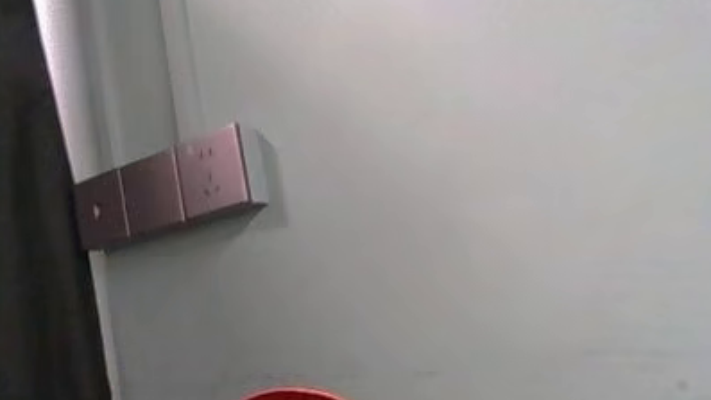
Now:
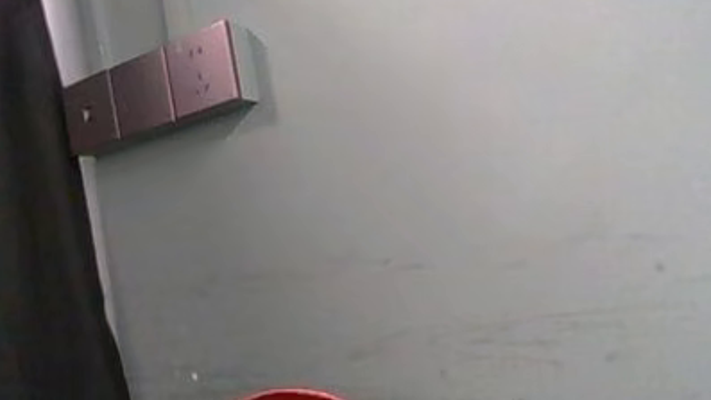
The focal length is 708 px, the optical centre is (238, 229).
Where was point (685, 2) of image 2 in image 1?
[692, 119]
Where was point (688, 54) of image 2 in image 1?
[699, 171]
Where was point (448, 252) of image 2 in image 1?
[461, 361]
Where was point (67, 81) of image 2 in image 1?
[78, 178]
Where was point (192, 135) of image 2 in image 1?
[202, 233]
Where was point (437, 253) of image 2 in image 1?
[450, 362]
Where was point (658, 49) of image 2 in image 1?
[668, 164]
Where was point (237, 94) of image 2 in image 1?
[247, 196]
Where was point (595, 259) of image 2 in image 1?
[613, 374]
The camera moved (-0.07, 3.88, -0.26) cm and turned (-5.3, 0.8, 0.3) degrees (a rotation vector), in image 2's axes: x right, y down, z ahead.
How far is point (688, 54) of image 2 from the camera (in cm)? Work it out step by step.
In image 1: (699, 171)
Lens distortion: small
Without the rotation = (699, 171) rotated by (5.3, -0.8, -0.3) degrees = (690, 103)
Disparity in y = 103 − 54 = 49 px
Pixels from centre = 103 − 229 = -126 px
Depth = (focal length × move down − pixels from centre × move ahead) ÷ disparity = (708 × 3.88 − (-126) × (-0.26)) ÷ 49 = (2747.04 − 32.76) ÷ 49 = 2714.28 ÷ 49 = 55.4 cm
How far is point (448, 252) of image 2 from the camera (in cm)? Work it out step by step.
In image 1: (461, 361)
Lens distortion: small
Without the rotation = (461, 361) rotated by (5.3, -0.8, -0.3) degrees = (448, 293)
Disparity in y = 293 − 252 = 41 px
Pixels from centre = 293 − 229 = 64 px
Depth = (focal length × move down − pixels from centre × move ahead) ÷ disparity = (708 × 3.88 − 64 × (-0.26)) ÷ 41 = (2747.04 − (-16.64)) ÷ 41 = 2763.68 ÷ 41 = 67.4 cm
